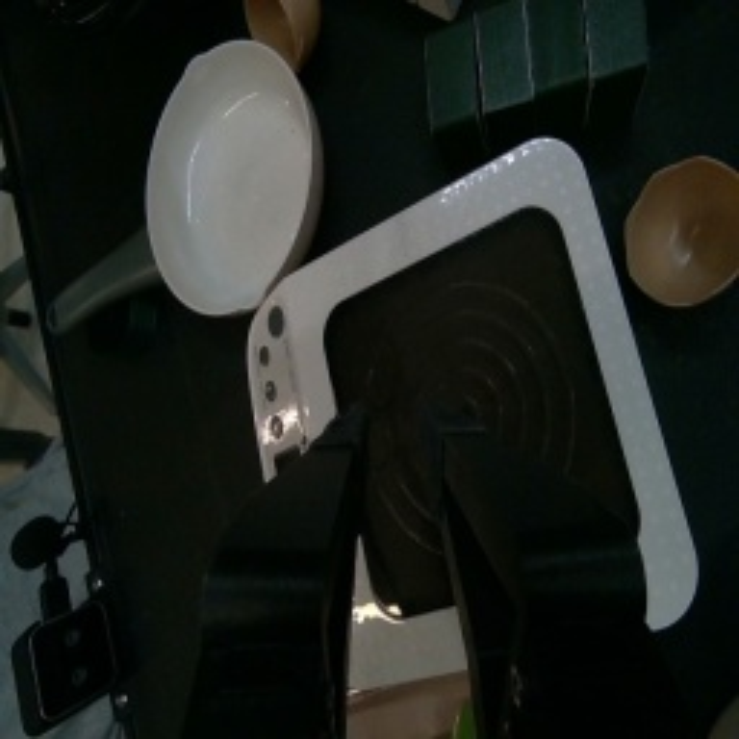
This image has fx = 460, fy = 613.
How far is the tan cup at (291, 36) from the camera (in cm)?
27.3
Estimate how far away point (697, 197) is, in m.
0.185
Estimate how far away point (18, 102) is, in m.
0.386
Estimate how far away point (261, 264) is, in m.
0.270
